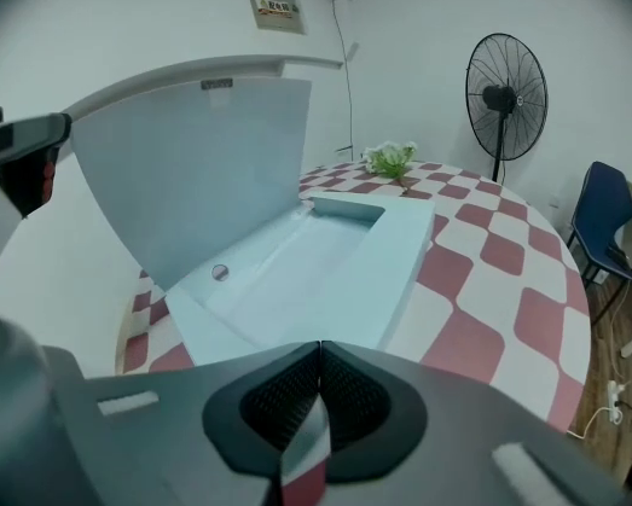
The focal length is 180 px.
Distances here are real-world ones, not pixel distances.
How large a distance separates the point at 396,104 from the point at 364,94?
304mm

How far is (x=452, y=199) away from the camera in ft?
1.078

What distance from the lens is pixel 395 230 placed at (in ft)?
0.649

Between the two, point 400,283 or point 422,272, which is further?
point 422,272

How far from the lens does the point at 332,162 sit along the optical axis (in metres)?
1.519

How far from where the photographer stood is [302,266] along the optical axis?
0.263 meters

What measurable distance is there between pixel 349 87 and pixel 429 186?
1586mm

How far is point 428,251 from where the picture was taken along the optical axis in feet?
0.772

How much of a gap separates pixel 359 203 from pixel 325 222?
0.273ft

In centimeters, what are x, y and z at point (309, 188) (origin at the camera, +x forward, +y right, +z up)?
(56.7, -2.0, 20.5)

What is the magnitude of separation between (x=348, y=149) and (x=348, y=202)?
5.161 feet

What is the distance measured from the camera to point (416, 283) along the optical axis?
0.663ft

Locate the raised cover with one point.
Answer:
(206, 167)

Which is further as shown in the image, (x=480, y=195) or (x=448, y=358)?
(x=480, y=195)

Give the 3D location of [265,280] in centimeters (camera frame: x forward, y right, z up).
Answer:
(25.9, -7.4, -4.0)

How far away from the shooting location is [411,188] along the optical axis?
0.409m

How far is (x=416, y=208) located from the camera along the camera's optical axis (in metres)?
0.225

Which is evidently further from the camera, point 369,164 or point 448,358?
point 369,164
